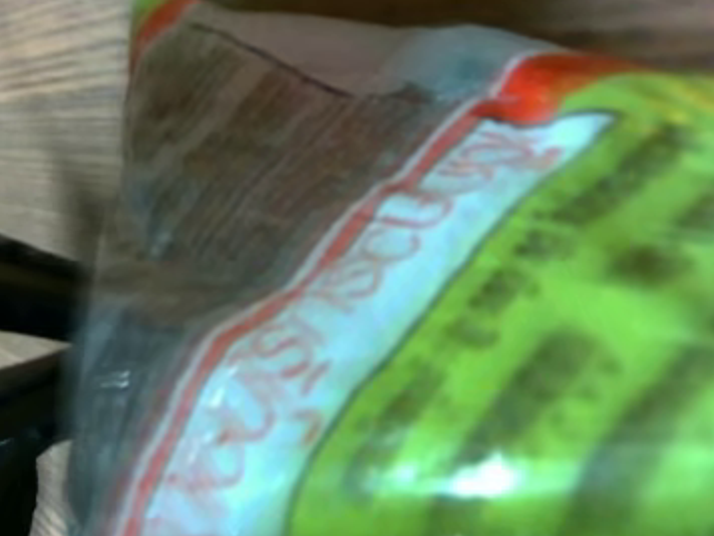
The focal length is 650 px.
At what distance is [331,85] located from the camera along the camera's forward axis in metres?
0.089

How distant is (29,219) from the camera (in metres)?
0.172

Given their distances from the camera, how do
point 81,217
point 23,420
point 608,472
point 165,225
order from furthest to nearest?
point 81,217
point 23,420
point 165,225
point 608,472

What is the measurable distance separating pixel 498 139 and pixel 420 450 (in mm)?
35

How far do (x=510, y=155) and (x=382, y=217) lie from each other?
15 mm

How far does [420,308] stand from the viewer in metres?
0.073

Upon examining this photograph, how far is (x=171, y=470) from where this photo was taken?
7.4 cm

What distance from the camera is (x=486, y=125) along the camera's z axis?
0.075 m

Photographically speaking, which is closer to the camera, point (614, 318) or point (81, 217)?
point (614, 318)

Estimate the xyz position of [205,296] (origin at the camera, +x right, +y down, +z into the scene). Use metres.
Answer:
(-0.019, 0.004, 0.081)

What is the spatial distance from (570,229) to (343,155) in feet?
0.090

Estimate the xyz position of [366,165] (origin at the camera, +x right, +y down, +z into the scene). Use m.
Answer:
(0.001, -0.012, 0.080)

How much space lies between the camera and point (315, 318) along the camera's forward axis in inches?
2.91

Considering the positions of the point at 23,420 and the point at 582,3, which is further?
the point at 23,420

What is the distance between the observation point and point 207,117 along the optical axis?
0.330 ft

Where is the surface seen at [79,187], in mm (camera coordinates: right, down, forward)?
(-70, -20, 154)

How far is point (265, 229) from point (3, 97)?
5.27 inches

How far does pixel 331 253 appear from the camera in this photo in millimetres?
76

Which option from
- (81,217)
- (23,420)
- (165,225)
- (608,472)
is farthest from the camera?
(81,217)

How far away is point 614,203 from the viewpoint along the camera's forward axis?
7.3 centimetres
